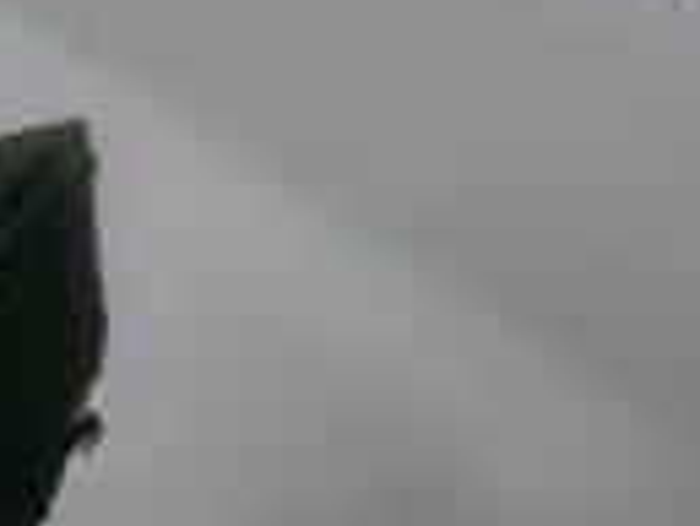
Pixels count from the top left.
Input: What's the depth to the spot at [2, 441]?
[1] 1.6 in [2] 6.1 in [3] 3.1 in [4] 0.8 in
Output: 3
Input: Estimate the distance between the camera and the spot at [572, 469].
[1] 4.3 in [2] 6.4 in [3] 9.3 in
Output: 2
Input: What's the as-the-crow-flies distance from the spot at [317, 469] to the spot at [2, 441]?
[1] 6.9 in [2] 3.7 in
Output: 2
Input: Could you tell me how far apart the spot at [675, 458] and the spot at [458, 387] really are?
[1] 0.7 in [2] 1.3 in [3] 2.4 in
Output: 2
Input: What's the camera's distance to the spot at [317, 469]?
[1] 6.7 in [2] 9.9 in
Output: 1
